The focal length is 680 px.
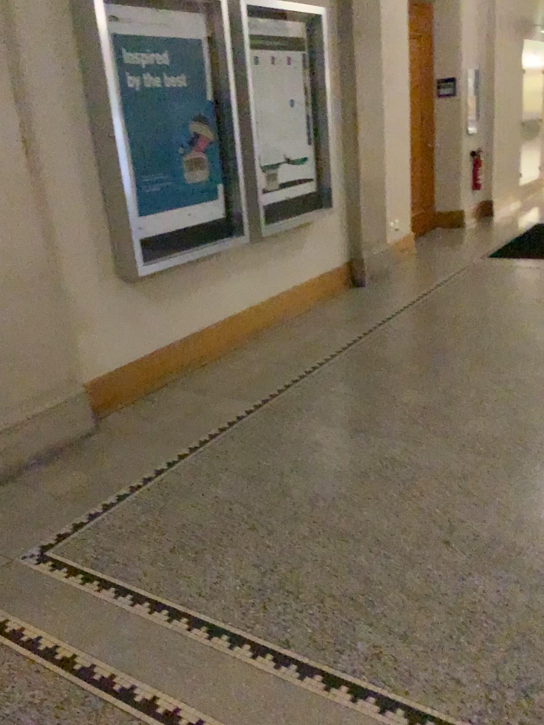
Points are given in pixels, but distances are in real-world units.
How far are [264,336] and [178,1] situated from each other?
2.20m

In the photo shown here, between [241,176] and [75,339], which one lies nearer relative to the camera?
[75,339]

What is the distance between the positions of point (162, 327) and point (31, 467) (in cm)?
130

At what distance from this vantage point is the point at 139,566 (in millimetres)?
2401

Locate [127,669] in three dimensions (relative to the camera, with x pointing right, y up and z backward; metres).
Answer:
(-0.42, -0.89, -1.96)

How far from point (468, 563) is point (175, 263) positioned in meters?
2.53

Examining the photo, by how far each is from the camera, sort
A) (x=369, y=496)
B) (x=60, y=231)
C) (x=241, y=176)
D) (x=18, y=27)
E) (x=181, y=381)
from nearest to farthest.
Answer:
1. (x=369, y=496)
2. (x=18, y=27)
3. (x=60, y=231)
4. (x=181, y=381)
5. (x=241, y=176)

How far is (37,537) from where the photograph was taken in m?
2.63

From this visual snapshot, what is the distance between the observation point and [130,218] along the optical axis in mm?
3678

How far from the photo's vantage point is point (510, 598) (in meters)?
2.11

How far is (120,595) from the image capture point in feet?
7.40

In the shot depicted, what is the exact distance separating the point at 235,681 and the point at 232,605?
32 centimetres

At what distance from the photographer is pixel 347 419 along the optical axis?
3425mm

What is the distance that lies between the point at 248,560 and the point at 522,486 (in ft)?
3.75

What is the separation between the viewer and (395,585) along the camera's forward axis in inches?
86.9

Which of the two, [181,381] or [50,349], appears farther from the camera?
[181,381]

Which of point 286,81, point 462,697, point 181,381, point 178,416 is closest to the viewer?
point 462,697

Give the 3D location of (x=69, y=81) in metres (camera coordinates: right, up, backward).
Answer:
(-1.02, 1.42, -3.39)

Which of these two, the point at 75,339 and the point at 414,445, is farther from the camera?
the point at 75,339

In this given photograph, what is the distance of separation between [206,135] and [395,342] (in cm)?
180

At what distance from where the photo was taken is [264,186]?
480 centimetres

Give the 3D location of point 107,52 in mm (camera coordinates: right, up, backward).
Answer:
(-825, 1558, -3384)

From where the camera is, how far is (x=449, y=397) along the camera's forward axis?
3584 millimetres
